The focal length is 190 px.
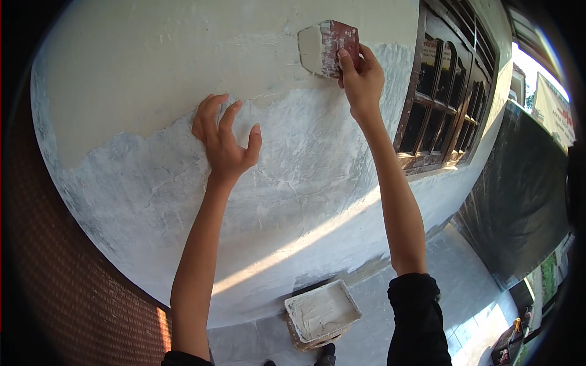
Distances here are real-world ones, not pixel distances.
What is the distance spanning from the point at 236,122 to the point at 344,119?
21.7 centimetres

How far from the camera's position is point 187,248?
24.9cm

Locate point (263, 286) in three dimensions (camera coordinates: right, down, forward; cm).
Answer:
(-13.2, 45.1, 76.0)

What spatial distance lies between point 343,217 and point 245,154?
16.54 inches

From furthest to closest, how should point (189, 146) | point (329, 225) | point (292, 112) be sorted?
point (329, 225), point (292, 112), point (189, 146)

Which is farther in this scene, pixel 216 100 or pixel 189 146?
pixel 189 146

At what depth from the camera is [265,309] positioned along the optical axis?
3.517 ft

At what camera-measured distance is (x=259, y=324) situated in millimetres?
1126

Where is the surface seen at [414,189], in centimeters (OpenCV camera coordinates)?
(51.1, 0.8, 66.9)

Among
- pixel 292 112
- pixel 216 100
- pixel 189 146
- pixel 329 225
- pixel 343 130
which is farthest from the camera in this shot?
pixel 329 225

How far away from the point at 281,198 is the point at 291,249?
0.252 metres

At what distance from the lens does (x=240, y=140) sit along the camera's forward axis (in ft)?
1.024

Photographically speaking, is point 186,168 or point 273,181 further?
point 273,181

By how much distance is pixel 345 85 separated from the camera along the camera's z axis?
9.26 inches

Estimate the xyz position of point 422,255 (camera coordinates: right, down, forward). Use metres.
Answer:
(0.198, 0.104, 0.221)

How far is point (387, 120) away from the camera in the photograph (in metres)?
0.405

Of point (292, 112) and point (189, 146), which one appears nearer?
point (189, 146)

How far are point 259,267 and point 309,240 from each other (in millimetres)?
211

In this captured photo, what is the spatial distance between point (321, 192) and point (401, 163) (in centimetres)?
34.5

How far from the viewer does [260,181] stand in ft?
1.266

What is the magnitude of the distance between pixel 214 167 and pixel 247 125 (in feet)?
0.297

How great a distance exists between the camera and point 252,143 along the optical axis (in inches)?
10.37

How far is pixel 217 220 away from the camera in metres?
0.278
